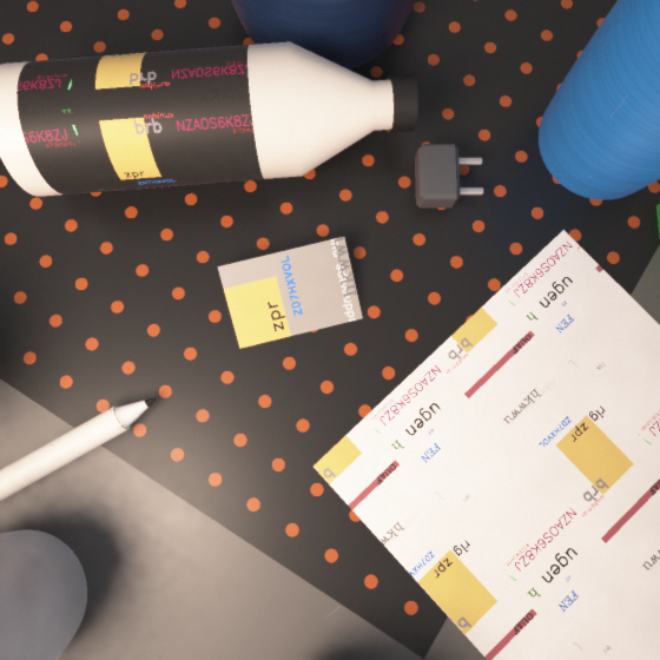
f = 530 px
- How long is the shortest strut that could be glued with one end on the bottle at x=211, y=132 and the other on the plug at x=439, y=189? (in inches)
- about 0.4 in
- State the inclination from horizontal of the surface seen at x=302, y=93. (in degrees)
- about 30°
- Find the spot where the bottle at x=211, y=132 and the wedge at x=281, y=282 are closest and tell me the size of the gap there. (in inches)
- about 1.5 in
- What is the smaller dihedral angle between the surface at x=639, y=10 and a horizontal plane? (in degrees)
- about 90°
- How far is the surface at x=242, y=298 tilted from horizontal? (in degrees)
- about 18°
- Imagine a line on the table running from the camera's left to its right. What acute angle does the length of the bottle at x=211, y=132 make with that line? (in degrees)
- about 5°
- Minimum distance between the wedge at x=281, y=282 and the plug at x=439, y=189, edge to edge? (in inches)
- about 2.0 in
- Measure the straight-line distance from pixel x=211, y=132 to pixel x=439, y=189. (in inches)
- about 5.2 in
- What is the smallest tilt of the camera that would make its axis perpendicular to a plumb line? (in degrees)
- about 83°
